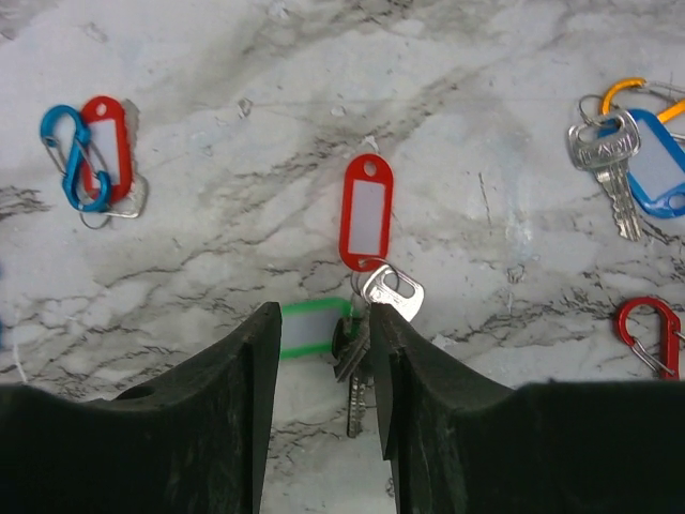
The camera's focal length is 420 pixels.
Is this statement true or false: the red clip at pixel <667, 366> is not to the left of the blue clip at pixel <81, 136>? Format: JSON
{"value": "true"}
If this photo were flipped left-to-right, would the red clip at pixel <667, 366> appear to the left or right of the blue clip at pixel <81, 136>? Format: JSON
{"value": "left"}
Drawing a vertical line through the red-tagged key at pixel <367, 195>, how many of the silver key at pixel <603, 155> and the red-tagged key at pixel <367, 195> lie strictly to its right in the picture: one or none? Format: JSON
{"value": "one"}
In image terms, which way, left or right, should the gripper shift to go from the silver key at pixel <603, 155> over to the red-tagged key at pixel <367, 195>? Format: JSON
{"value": "left"}
